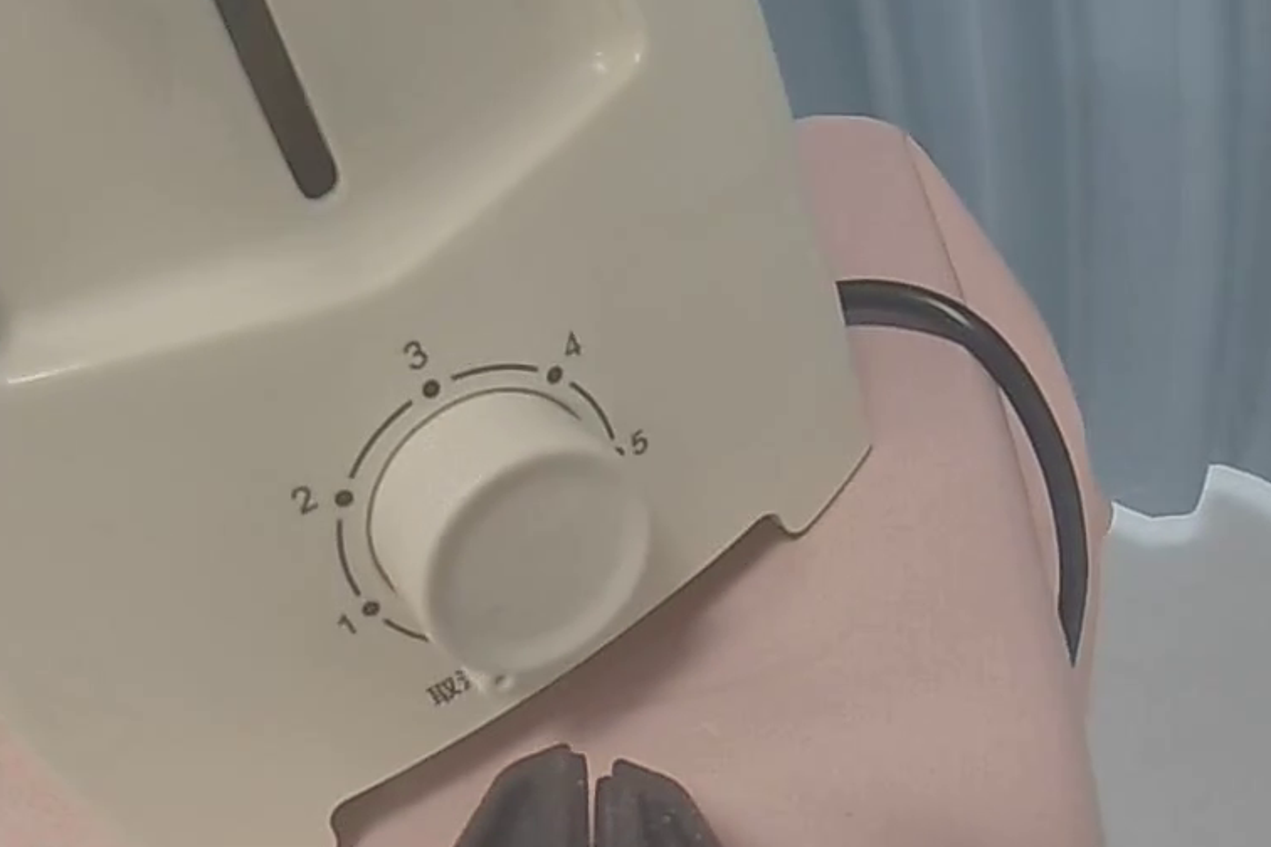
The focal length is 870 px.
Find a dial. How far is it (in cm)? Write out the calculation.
Location: (505, 513)
Edges: (415, 612), (607, 443)
Span in pixels = sqrt((607 - 415)^2 + (612 - 443)^2) = 256 px
Physical span: about 2.6 cm
Depth = focal length * physical span / span in pixels = 870 * 2.6 / 256 = 8.8 cm
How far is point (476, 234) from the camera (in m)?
0.089
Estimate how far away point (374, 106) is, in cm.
8.7
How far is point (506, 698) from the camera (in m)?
0.104
